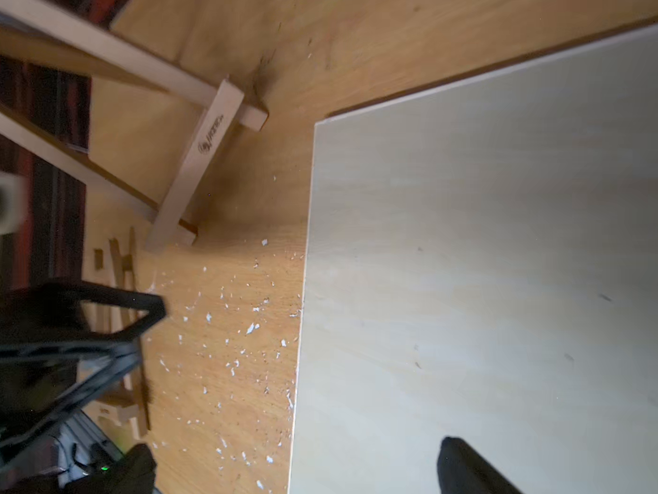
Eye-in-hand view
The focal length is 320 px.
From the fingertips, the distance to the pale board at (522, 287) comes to 14.7 cm.
